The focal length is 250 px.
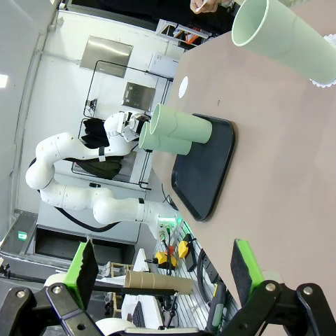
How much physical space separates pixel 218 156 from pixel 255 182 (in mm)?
168

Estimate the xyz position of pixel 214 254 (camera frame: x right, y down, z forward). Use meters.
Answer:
(0.106, 0.194, 0.544)

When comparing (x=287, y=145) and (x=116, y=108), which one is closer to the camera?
(x=287, y=145)

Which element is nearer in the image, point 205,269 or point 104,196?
point 205,269

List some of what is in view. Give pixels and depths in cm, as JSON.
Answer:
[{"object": "small white disc", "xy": [183, 86], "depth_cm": 102.5}]

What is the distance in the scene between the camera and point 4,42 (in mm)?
2517

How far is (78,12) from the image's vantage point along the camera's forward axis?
3694mm

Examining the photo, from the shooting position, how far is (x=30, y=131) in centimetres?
406.7

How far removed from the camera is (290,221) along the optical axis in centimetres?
36.0

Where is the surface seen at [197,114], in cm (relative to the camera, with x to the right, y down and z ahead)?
(9.4, -16.8, 78.3)

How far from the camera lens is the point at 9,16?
7.773 ft

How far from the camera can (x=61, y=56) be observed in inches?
151.78

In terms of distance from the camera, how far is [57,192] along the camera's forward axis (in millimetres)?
1029

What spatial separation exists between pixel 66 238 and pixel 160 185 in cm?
221.6

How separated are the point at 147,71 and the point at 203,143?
384.1 cm

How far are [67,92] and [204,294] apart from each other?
13.572 feet

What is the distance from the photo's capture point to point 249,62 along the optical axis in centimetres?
56.1

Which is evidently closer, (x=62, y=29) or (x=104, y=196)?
(x=104, y=196)
